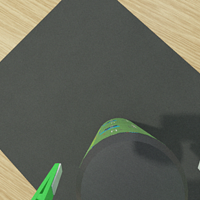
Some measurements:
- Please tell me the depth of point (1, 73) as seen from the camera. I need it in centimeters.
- About 21.6 cm.
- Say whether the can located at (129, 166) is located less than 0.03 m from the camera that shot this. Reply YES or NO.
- NO
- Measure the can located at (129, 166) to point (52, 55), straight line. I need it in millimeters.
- Approximately 199 mm.
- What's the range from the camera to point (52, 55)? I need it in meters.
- I'd estimate 0.211 m.
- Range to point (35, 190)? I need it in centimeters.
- It's roughly 20.2 cm from the lens.
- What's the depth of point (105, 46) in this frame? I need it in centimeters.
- That's 20.4 cm.
